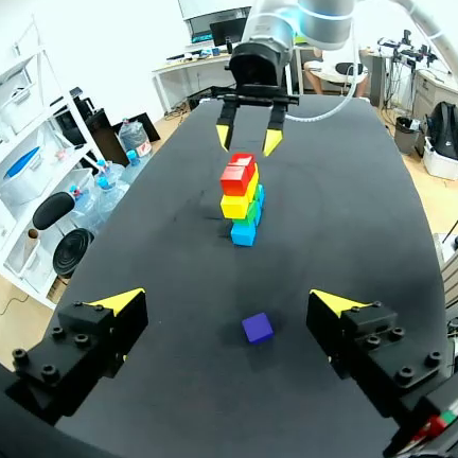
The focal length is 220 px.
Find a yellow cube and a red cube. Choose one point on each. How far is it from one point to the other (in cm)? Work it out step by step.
Yellow cube: pixel (234, 206), depth ≈ 30.3 cm
Red cube: pixel (234, 179), depth ≈ 29.0 cm
Offset in the image plane ≈ 3.4 cm
Depth offset = 30.3 − 29.0 = 1.3 cm
Total distance = √(offset in the image plane² + depth offset²) = √(3.4² + 1.3²) = 3.6 cm
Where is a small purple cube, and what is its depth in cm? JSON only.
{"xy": [256, 326], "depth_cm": 24.1}
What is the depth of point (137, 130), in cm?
195.8
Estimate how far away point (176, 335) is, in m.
0.275
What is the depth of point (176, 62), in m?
2.433
